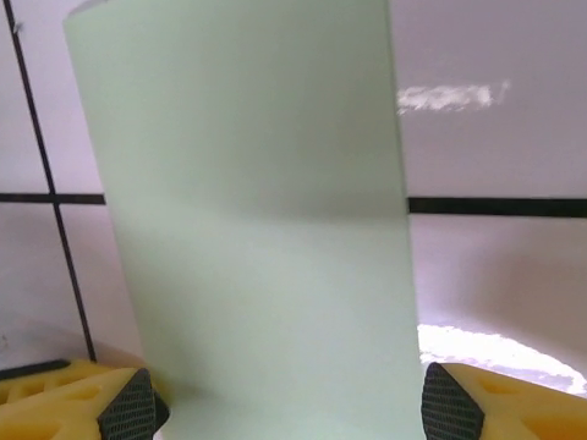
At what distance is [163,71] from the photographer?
12.8cm

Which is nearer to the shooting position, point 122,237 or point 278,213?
point 278,213

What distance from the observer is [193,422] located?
0.165m

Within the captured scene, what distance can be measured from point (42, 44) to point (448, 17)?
12.2cm

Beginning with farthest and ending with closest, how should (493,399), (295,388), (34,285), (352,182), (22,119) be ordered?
1. (34,285)
2. (22,119)
3. (295,388)
4. (352,182)
5. (493,399)

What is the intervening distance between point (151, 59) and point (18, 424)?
94mm

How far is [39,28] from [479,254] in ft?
0.466

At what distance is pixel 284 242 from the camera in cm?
12.5

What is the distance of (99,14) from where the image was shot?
0.434ft

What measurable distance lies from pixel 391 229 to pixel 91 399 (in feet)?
0.229

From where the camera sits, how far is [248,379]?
0.481 ft

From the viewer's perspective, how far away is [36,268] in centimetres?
18.5

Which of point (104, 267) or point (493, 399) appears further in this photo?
point (104, 267)

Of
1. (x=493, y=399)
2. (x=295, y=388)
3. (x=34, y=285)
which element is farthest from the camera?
(x=34, y=285)

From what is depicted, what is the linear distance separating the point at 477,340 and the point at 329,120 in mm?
59

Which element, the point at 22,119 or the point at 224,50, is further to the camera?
the point at 22,119

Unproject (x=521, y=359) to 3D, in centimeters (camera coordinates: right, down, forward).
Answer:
(4.9, 3.0, 10.5)

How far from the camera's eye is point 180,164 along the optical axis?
0.440 feet

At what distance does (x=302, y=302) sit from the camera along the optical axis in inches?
5.05

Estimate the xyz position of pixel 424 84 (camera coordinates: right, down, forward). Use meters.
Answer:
(0.027, -0.027, 0.098)

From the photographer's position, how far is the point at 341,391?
0.131m

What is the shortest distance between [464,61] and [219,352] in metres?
0.106

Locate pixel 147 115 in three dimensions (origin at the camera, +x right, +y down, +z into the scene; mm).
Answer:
(-41, -30, 135)
